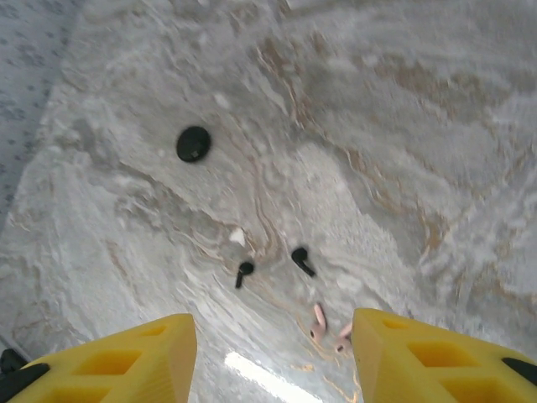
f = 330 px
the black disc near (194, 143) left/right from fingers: Left: 95 mm
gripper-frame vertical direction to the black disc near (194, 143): Down
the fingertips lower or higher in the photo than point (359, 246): Lower
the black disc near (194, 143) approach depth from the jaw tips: 324 mm
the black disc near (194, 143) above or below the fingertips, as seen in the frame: Above
